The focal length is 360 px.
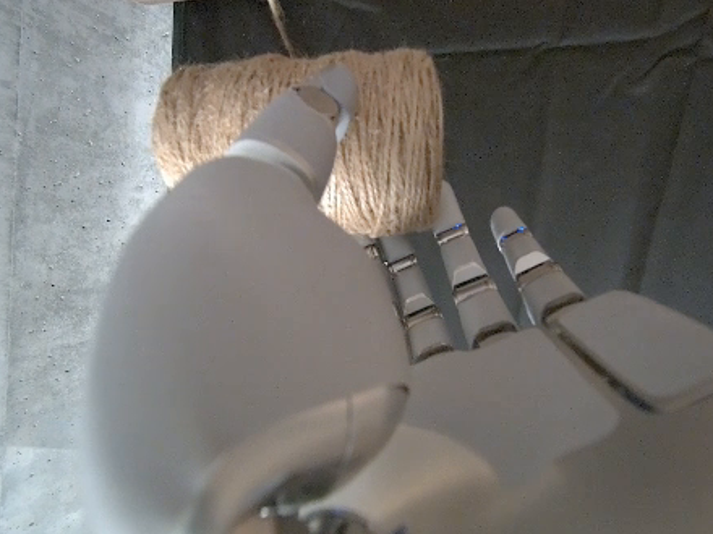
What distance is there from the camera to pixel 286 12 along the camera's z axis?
0.54 m

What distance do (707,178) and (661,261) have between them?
0.219 feet

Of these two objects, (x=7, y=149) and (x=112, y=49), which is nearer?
(x=7, y=149)

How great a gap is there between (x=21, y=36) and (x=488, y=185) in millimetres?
742

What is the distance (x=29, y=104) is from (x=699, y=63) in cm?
88.7

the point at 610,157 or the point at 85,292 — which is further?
the point at 85,292

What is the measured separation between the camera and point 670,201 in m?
0.27

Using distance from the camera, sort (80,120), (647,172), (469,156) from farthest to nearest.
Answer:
(80,120) > (469,156) > (647,172)

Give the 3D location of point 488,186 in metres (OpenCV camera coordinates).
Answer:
(0.140, -0.077, 0.365)

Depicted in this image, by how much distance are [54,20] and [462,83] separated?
68.2 cm

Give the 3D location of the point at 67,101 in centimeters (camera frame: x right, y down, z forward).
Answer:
(-49.3, -26.3, 67.4)

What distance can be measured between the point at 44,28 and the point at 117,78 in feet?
0.36

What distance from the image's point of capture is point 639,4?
0.942 ft

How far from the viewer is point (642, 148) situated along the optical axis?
0.28 m

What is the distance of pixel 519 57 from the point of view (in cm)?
34.3

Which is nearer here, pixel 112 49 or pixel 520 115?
pixel 520 115

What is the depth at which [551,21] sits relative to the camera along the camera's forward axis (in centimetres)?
32.6

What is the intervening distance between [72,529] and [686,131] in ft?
4.01

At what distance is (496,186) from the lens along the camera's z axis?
0.36 meters

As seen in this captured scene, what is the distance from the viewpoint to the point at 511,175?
350 mm

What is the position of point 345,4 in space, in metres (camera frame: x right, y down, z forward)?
(-0.011, -0.313, 0.471)

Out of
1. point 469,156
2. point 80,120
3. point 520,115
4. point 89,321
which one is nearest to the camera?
point 520,115

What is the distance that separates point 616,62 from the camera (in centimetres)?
29.6
